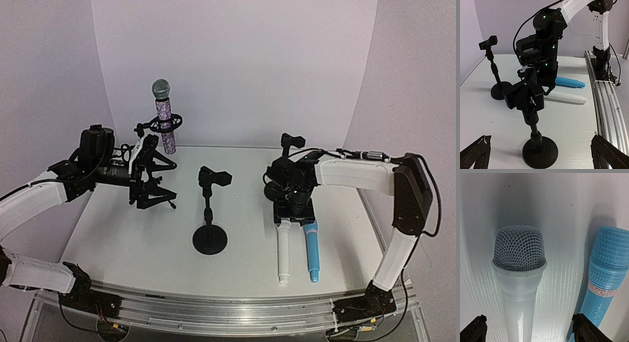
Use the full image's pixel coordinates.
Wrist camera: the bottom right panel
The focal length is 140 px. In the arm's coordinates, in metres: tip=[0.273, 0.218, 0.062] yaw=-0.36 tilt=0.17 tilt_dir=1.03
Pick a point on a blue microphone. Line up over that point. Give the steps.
Blue microphone: at (607, 267)
Going straight down, the gripper lands at: (528, 300)
Offset right in the image ≈ 0.075 m
Offset up in the image ≈ 0.033 m
Image right, in the arm's axes = (cos(yaw), sin(yaw)) = (cos(-0.36), sin(-0.36)) = (0.936, -0.352)
Image up, in the arm's axes = (-sin(yaw), cos(yaw)) = (0.352, 0.936)
Move = offset right · image right + offset up · image up = 0.075 · (0.936, -0.352) + 0.033 · (0.352, 0.936) = (0.082, 0.004) m
New position = tip + move = (0.273, 0.218) + (0.082, 0.004) = (0.355, 0.222) m
Length of the move = √(0.082² + 0.004²) = 0.082 m
Already lined up (within 0.02 m)? 0.082 ≥ 0.02, so no
